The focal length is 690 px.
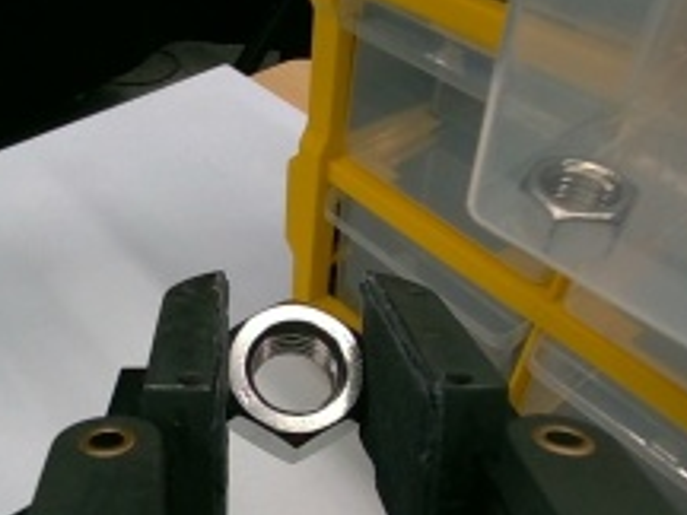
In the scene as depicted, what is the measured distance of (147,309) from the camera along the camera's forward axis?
41.1 cm

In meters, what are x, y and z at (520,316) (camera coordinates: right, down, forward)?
(0.068, 0.023, 0.284)

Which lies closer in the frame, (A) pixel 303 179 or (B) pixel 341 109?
(B) pixel 341 109

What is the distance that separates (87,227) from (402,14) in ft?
0.945

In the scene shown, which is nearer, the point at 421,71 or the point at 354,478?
the point at 421,71

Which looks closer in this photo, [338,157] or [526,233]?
[526,233]

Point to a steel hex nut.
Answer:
(294, 373)

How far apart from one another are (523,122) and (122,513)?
110 millimetres

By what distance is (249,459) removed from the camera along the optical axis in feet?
1.123

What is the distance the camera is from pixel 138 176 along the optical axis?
1.674ft

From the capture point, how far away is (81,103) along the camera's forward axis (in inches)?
61.76

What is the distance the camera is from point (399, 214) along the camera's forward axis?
0.309 meters

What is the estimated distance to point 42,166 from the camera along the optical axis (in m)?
0.511

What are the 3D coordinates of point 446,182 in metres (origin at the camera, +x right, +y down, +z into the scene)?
(0.041, -0.030, 0.293)

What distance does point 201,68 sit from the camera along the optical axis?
5.930 feet

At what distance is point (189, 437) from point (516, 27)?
0.094 meters

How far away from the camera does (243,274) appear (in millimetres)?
440

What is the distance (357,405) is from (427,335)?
14mm
